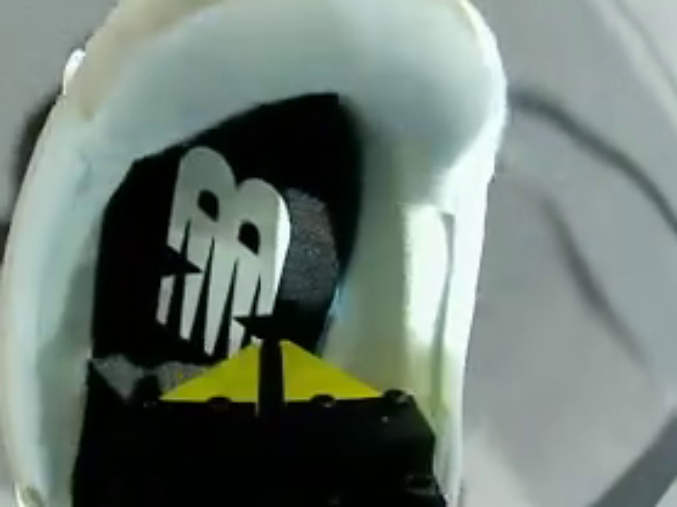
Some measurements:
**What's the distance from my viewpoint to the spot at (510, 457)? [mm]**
Around 235mm.

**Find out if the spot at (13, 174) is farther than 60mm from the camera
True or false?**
True

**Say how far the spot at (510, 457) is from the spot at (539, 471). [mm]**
About 32mm.

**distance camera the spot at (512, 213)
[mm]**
197mm, roughly.

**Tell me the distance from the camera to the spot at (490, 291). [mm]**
Around 202mm.

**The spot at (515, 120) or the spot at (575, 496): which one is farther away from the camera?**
The spot at (575, 496) is farther.

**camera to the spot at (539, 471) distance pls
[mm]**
Depth: 248mm.

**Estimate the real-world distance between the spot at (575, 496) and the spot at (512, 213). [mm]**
Roughly 200mm in a straight line.

